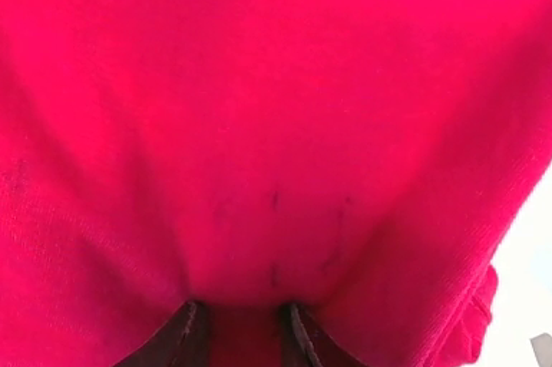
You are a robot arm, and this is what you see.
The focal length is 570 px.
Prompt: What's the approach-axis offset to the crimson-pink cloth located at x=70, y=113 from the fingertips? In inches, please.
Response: That'd be 1.2 in.

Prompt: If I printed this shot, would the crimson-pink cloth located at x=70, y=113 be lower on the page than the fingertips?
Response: No.

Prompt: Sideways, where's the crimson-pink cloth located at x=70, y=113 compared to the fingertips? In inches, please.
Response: Roughly 1.6 in left for the crimson-pink cloth located at x=70, y=113.

